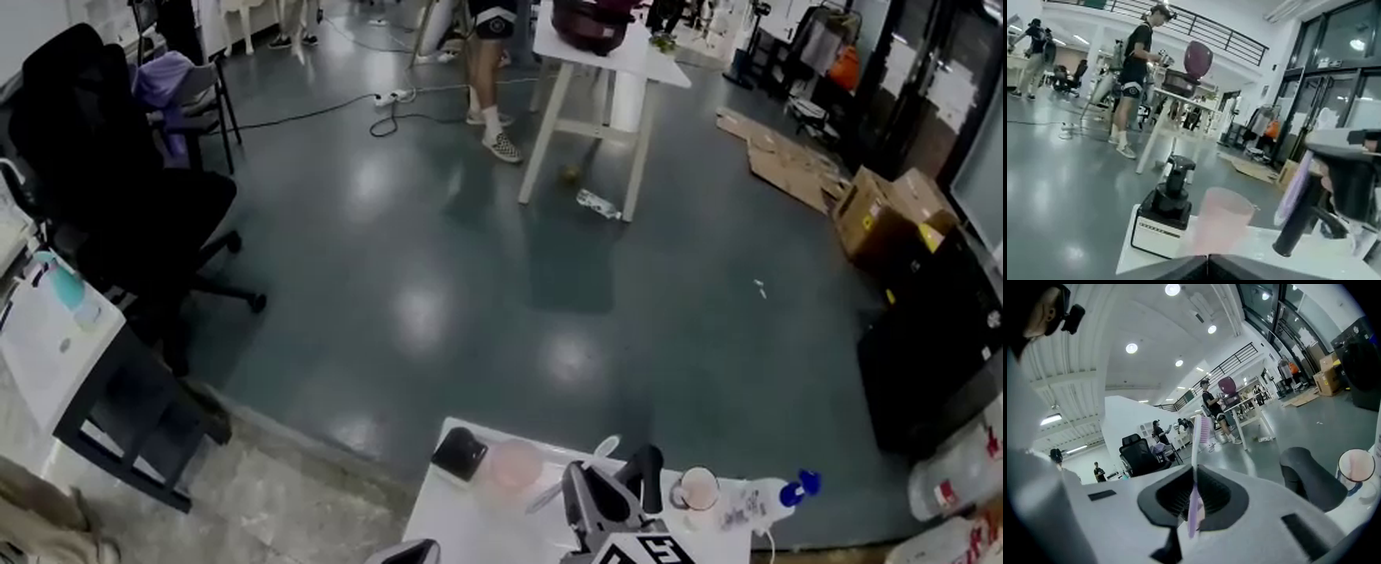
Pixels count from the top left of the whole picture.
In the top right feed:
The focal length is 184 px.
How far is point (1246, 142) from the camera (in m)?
5.383
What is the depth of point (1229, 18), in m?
5.071
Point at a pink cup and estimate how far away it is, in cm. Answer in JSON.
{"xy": [1223, 213], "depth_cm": 24.0}
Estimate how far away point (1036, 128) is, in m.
1.629
